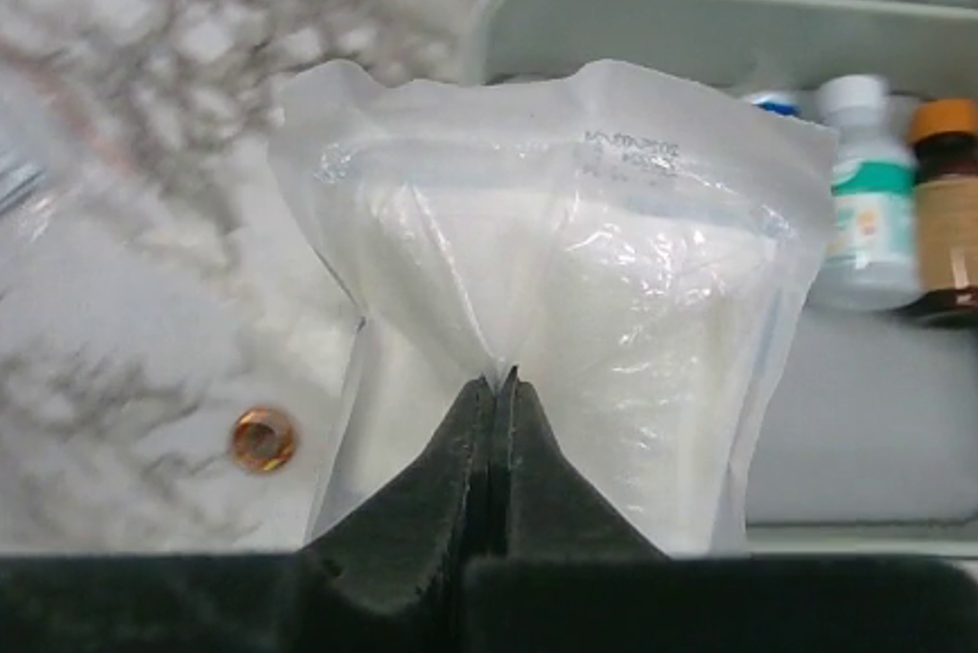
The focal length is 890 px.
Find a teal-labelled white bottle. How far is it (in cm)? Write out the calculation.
Location: (870, 270)
Opposite edges: (864, 310), (872, 78)
Apparent size = sqrt((872 - 864)^2 + (310 - 78)^2) = 232 px
Real size: about 10.3 cm
Depth = focal length * real size / apparent size = 890 * 10.3 / 232 = 39.5 cm
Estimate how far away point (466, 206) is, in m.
0.16
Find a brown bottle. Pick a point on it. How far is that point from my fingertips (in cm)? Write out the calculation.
Where the fingertips would meet: at (500, 402), depth: about 14.9 cm
Brown bottle: at (961, 190), depth: about 37.4 cm
Forward = object depth - fingertip depth = 37.4 - 14.9 = 22.5 cm
Right of the fingertips: about 18.6 cm
Down from the fingertips: about -6.0 cm
Distance = sqrt(forward^2 + right^2 + down^2) = sqrt(22.5^2 + 18.6^2 + (-6.0)^2) = 29.8 cm
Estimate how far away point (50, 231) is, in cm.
37.6
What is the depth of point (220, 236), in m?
0.38
